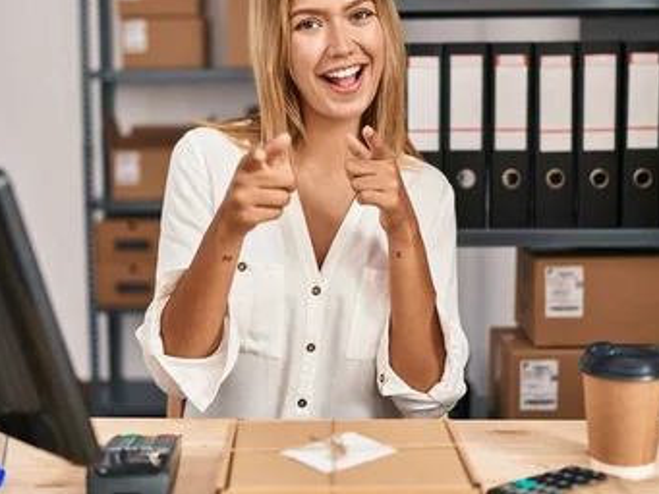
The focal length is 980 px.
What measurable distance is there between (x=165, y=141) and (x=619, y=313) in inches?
57.1

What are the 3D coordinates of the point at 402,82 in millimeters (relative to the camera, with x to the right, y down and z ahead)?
(119, -269, 1593)

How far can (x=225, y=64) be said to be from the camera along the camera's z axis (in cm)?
307

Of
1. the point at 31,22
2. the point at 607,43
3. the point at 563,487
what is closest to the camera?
the point at 563,487

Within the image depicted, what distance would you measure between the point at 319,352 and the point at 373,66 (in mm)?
445

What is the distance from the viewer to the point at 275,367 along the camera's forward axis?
1486 millimetres

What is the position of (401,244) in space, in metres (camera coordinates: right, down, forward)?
(0.10, 0.00, 1.34)

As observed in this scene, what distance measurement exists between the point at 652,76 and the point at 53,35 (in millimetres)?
2015

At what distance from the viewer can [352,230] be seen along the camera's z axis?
1488 millimetres

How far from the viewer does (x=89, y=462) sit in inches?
33.9

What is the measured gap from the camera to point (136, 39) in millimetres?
2857

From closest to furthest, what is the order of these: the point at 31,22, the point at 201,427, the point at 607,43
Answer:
the point at 201,427 < the point at 607,43 < the point at 31,22

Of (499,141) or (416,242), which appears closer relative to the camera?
(416,242)

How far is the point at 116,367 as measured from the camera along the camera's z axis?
3315 millimetres

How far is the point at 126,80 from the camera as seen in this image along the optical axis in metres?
2.89

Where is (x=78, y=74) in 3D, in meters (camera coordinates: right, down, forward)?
(-0.84, -0.58, 3.22)

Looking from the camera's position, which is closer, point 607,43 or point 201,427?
point 201,427

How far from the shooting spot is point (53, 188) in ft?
10.8

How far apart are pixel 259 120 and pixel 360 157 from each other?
35 cm

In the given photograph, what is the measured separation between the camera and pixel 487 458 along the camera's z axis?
109 centimetres

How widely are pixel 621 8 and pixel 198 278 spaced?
1.16m

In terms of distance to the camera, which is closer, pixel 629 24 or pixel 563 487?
pixel 563 487

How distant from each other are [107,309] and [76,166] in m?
0.58
